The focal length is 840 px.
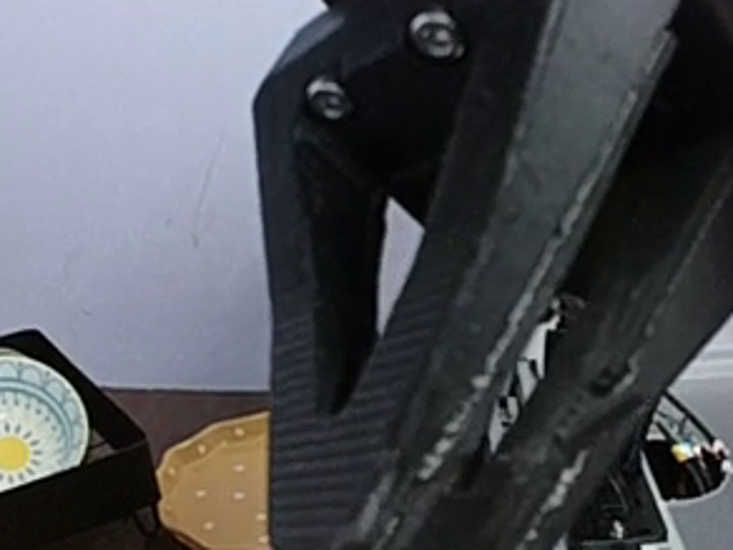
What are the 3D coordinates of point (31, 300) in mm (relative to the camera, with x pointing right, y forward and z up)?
(-364, 872, -31)

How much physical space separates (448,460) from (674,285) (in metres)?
0.044

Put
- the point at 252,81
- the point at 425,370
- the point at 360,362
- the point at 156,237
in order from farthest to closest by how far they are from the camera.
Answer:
the point at 156,237 → the point at 252,81 → the point at 360,362 → the point at 425,370

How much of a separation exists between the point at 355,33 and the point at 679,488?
1.864ft

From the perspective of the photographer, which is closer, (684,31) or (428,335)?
(428,335)

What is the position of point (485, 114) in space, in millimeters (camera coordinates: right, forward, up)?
(12, 83, 16)

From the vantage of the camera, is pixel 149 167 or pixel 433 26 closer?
pixel 433 26

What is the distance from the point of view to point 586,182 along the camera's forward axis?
0.280 feet

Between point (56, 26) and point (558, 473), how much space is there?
2.630 ft

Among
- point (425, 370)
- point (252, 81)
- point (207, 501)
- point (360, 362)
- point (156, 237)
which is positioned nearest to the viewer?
point (425, 370)

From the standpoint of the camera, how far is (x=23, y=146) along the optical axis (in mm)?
818

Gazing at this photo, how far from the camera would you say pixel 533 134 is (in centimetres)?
8.0

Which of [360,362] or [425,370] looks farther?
[360,362]

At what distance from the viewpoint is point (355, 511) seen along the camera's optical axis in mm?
75

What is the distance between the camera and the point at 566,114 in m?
0.083

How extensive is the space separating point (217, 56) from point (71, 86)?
0.156m

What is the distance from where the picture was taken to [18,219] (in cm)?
84.5

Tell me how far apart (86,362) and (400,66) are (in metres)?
0.850

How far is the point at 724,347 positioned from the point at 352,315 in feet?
2.567

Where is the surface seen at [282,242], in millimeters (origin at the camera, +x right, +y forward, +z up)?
(-11, 108, 4)

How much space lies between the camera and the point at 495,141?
0.265 ft

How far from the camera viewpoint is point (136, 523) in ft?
1.946

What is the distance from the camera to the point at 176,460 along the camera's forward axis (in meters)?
0.650
